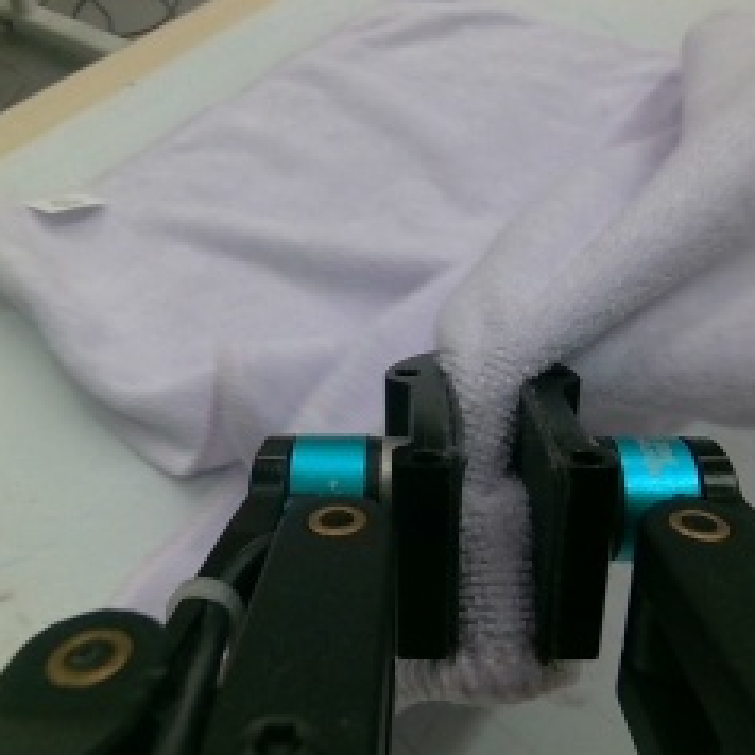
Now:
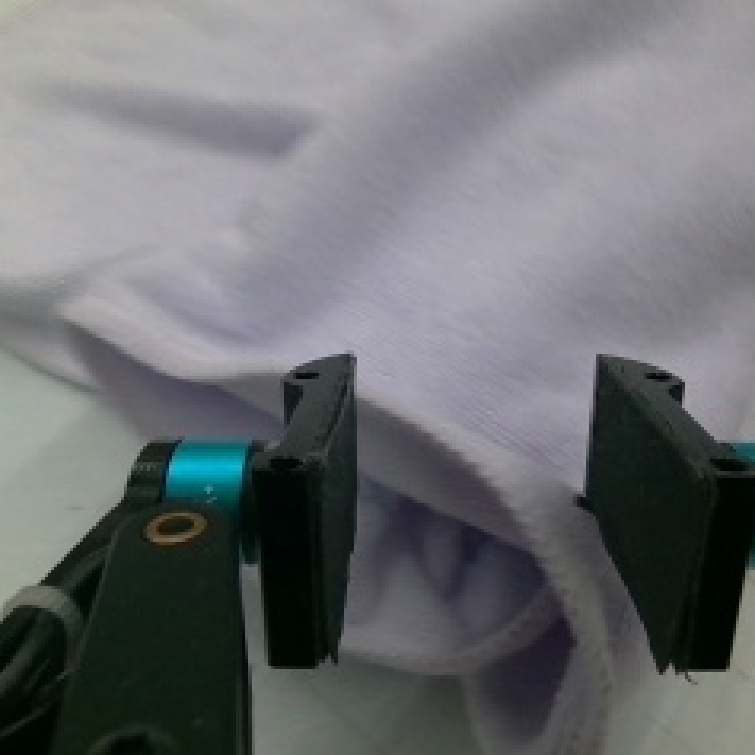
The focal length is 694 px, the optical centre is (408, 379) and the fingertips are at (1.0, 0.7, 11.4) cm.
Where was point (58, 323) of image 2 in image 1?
[165, 423]
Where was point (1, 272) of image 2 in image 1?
[121, 378]
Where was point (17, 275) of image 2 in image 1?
[135, 384]
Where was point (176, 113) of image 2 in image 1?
[255, 242]
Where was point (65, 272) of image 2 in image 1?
[168, 380]
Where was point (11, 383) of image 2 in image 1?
[129, 471]
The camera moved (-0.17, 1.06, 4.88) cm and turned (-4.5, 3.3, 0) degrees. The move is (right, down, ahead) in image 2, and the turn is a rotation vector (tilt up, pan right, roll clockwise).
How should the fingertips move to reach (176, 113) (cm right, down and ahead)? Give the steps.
Same point in image 1: (255, 242)
Lens distortion: small
With the camera's turn undone = (255, 242) rotated by (4.5, -3.3, 0) degrees = (209, 182)
Shift in y = 182 - 113 = 69 px
Pixels from centre = 182 - 379 = -197 px
Depth = (focal length * move down - pixels from centre * move ahead) / shift = (694 * 1.06 - (-197) * 4.88) / 69 = (735.64 - (-961.36)) / 69 = 1697 / 69 = 24.6 cm
Right of the camera = (x - centre x) * depth / focal length = (176 - 408) * 24.6 / 694 = -8.2 cm
Down from the camera = (y - centre y) * depth / focal length = (113 - 379) * 24.6 / 694 = -9.4 cm
From the fingertips = (right, down, depth) - fingertips = (-8.2, -9.4, 24.6) - (1.0, 0.7, 11.4) = (-9.2, -10.1, 13.2) cm
Would closing now pinch that exact spot? no
